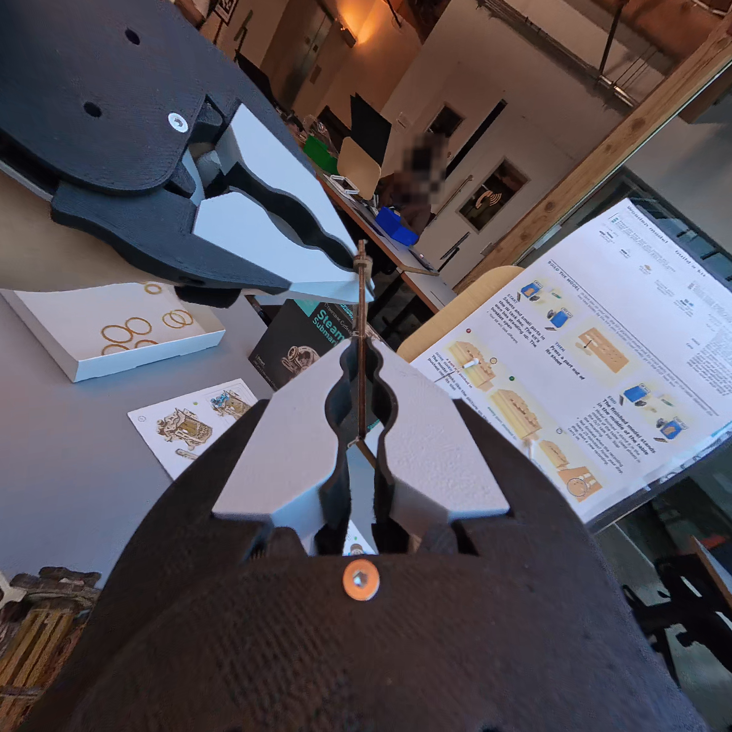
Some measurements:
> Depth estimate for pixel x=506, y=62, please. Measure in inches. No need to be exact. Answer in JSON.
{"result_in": 146}
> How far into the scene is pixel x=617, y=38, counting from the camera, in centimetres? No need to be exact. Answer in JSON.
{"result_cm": 317}
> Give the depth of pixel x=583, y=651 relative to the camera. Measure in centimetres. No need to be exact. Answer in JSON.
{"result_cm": 4}
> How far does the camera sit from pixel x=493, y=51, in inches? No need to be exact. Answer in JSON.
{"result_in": 148}
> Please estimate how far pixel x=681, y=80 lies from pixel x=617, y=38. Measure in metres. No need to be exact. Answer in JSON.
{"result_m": 2.27}
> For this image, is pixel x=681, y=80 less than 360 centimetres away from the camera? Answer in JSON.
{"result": true}
